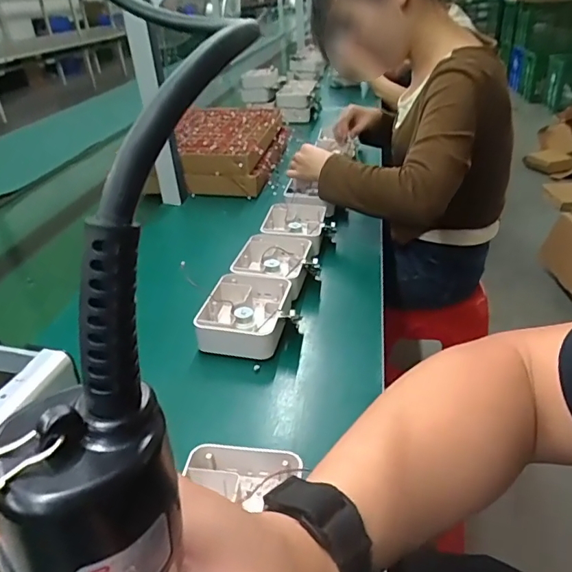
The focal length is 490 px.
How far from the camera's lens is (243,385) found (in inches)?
22.08

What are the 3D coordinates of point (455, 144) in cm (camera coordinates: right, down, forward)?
(26.2, -21.9, 75.4)

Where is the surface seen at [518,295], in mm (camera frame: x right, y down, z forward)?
(872, 37, 1831)

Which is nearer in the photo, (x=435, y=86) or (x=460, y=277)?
(x=435, y=86)

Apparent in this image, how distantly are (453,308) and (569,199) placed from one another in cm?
163.9

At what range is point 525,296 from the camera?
1824 mm

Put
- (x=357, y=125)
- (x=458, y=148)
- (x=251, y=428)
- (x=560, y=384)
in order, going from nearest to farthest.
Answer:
(x=560, y=384) < (x=251, y=428) < (x=458, y=148) < (x=357, y=125)

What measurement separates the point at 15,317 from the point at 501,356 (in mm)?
874

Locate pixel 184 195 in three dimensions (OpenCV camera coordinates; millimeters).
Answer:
(-207, -186, 998)

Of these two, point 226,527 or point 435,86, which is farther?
point 435,86

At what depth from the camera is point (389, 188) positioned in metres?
0.762

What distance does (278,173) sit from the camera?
113.3cm

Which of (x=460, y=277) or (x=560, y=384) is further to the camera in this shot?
(x=460, y=277)

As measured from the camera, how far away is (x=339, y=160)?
80.2 centimetres

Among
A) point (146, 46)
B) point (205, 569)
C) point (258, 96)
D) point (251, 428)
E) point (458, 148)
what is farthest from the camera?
point (258, 96)

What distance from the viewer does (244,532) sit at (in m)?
0.161

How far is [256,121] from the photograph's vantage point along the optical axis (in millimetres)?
1201

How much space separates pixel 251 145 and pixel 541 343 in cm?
80.9

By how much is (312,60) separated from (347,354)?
5.648 ft

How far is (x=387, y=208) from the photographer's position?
779mm

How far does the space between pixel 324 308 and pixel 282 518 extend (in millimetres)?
497

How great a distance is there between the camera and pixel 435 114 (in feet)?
2.484

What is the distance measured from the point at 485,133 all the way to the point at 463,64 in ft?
0.382
